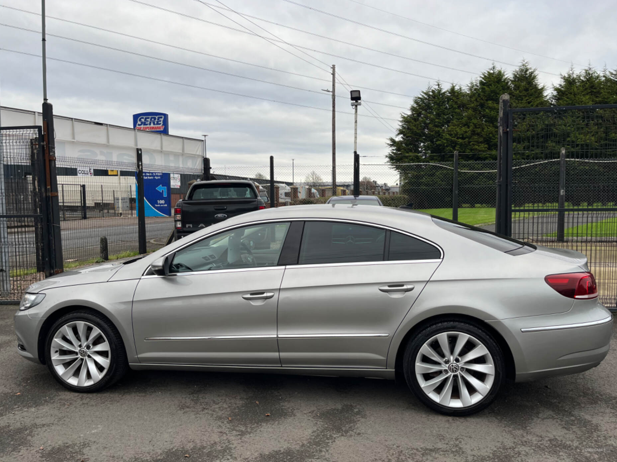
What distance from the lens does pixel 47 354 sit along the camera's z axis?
4228 mm

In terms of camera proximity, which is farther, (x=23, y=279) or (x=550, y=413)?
(x=23, y=279)

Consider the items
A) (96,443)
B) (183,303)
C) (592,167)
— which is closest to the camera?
(96,443)

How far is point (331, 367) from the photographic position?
3805 millimetres

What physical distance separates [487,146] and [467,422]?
3800cm

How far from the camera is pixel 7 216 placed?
24.4 ft

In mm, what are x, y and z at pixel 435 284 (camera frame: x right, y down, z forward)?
(913, 384, 3600)

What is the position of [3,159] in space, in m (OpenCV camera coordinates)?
(-4.65, -1.09, 7.66)

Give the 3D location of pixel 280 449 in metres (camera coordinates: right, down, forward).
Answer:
(-0.18, 1.40, 3.21)

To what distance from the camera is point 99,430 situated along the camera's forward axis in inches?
139

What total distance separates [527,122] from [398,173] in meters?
7.18

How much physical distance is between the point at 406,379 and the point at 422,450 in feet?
1.91

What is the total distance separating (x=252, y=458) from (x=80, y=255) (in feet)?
32.8

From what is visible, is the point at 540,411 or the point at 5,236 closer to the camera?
the point at 540,411

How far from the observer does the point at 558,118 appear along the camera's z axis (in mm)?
6539

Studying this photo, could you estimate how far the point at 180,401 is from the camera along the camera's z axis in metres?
4.01

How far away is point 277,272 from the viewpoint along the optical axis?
3879 millimetres

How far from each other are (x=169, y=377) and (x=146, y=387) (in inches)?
11.6

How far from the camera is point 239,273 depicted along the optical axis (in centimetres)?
394

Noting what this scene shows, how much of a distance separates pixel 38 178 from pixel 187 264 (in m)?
4.63

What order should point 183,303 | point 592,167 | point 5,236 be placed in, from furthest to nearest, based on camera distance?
point 5,236
point 592,167
point 183,303

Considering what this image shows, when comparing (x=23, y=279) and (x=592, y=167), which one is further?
(x=23, y=279)

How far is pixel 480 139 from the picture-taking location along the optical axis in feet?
126
